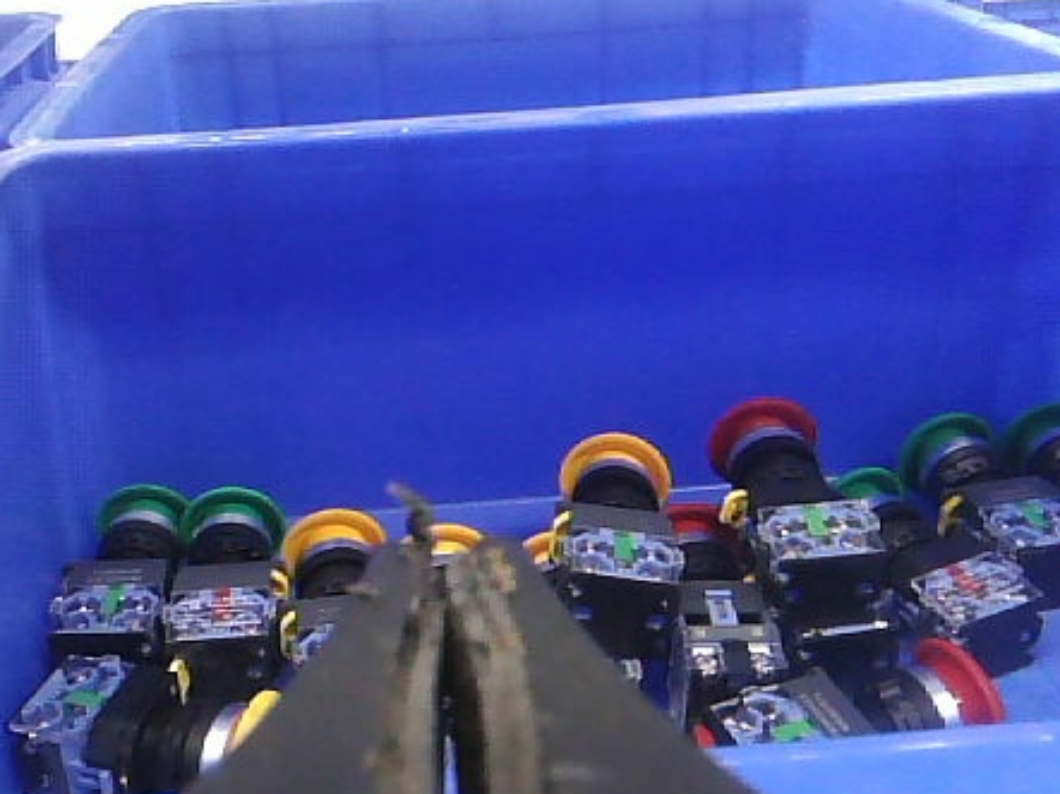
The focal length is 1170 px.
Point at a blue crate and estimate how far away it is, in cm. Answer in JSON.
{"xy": [579, 44], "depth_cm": 73.2}
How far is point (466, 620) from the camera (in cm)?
10.8
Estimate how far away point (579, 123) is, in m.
0.413
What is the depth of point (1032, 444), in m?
0.454
